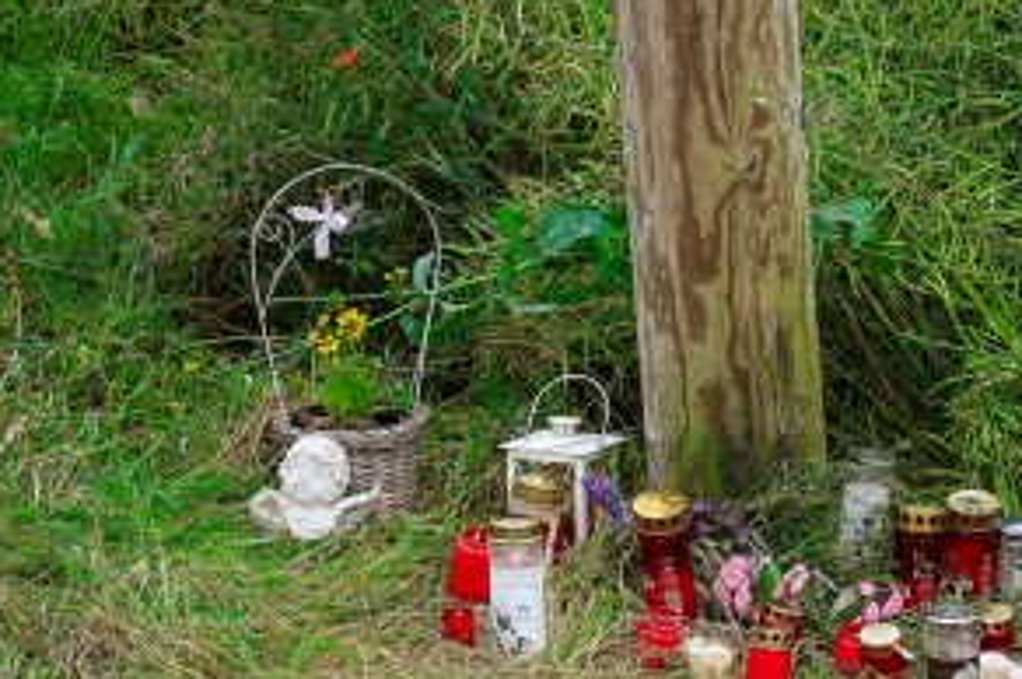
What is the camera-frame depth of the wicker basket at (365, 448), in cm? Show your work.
Edge pixels: (268, 434), (423, 434)
Actual span across the view ≈ 27.1 cm
Apparent span = 423 - 268 = 155 px
Focal length ≈ 2810 px
Distance = focal length × actual span / apparent span = 2810 × 27.1 / 155 = 491.3 cm
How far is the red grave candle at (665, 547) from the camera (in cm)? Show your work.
Edge pixels: (669, 491), (682, 618)
Actual span across the view ≈ 20.3 cm
Apparent span = √((682 - 669)² + (618 - 491)²) = 128 px
Distance = focal length × actual span / apparent span = 2810 × 20.3 / 128 = 445.6 cm
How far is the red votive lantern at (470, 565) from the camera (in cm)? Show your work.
Edge pixels: (468, 526), (468, 604)
Actual span across the view ≈ 12.6 cm
Apparent span = 604 - 526 = 78 px
Distance = focal length × actual span / apparent span = 2810 × 12.6 / 78 = 453.9 cm
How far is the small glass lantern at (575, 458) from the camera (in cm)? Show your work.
Edge pixels: (566, 373), (566, 546)
Actual span across the view ≈ 29.2 cm
Apparent span = 546 - 373 = 173 px
Distance = focal length × actual span / apparent span = 2810 × 29.2 / 173 = 474.3 cm
